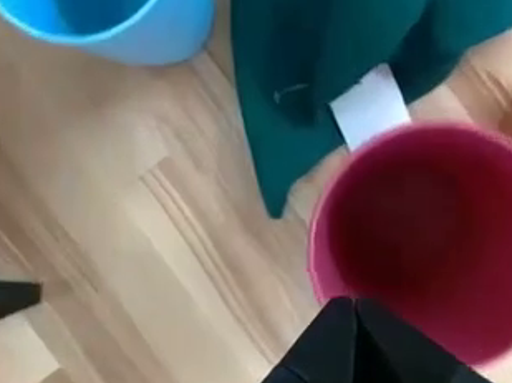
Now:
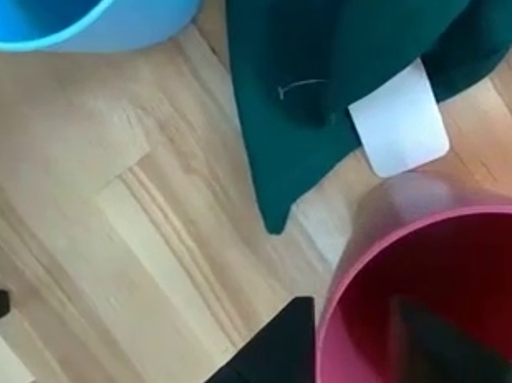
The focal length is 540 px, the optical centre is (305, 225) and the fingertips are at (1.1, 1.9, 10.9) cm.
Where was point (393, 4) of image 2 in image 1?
[363, 16]
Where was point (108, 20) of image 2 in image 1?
[139, 32]
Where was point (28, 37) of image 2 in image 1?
[74, 33]
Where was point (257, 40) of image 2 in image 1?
[257, 55]
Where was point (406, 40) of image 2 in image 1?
[374, 45]
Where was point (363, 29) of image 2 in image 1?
[341, 37]
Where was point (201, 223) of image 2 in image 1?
[211, 215]
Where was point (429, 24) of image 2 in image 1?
[392, 31]
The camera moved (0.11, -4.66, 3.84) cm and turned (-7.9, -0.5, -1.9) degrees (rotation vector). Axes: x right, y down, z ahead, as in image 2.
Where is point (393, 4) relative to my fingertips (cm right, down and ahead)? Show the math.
In image 1: (363, 16)
Lens distortion: small
Without the rotation = (363, 16) rotated by (7.9, 0.5, 1.9) degrees = (380, -73)
Disparity in y = -73 - 4 = -77 px
Pixels from centre = -73 - 225 = -298 px
Depth = (focal length * move down - pixels from centre * move ahead) / disparity = (540 * (-4.66) - (-298) * 3.84) / (-77) = (-2516.4 - (-1144.32)) / (-77) = -1372.08 / (-77) = 17.8 cm
Right of the camera = (x - centre x) * depth / focal length = (393 - 305) * 17.8 / 540 = 2.9 cm
Down from the camera = (y - centre y) * depth / focal length = (4 - 225) * 17.8 / 540 = -7.3 cm
Offset = (right, down, depth) - fingertips = (2.9, -7.3, 17.8) - (1.1, 1.9, 10.9) = (1.8, -9.2, 6.9) cm
Is that point where the fingertips would close? no
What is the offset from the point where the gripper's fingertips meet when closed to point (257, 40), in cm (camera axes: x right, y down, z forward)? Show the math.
In image 1: (257, 55)
Lens distortion: small
Without the rotation = (257, 55) rotated by (7.9, 0.5, 1.9) degrees = (266, -32)
Disparity in y = -32 - 40 = -72 px
Pixels from centre = -32 - 225 = -257 px
Depth = (focal length * move down - pixels from centre * move ahead) / disparity = (540 * (-4.66) - (-257) * 3.84) / (-72) = (-2516.4 - (-986.88)) / (-72) = -1529.52 / (-72) = 21.2 cm
Right of the camera = (x - centre x) * depth / focal length = (257 - 305) * 21.2 / 540 = -1.9 cm
Down from the camera = (y - centre y) * depth / focal length = (40 - 225) * 21.2 / 540 = -7.3 cm
Offset = (right, down, depth) - fingertips = (-1.9, -7.3, 21.2) - (1.1, 1.9, 10.9) = (-3.0, -9.2, 10.3) cm
Is that point where the fingertips would close? no
